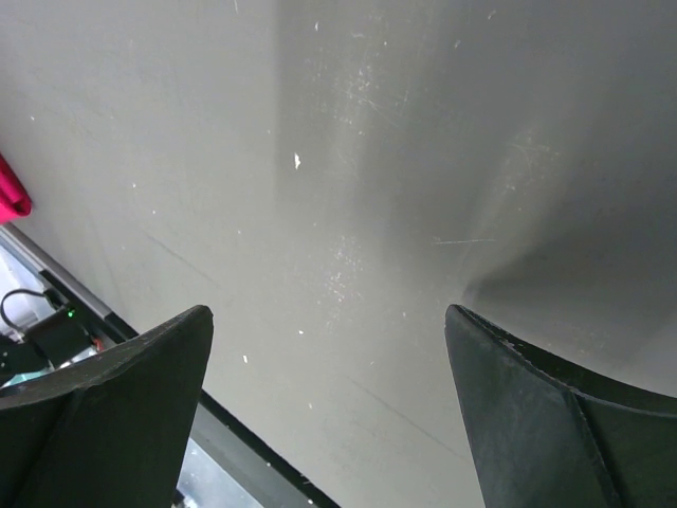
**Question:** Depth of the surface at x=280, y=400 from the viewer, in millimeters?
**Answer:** 309 millimeters

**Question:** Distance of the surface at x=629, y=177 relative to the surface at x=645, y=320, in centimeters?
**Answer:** 4.4 centimeters

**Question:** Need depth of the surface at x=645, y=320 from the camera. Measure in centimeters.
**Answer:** 11.7 centimeters

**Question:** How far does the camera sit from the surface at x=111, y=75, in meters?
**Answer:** 0.221 meters

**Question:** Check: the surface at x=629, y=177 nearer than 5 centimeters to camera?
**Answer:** Nope

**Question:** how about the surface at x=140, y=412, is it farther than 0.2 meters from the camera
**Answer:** Nope

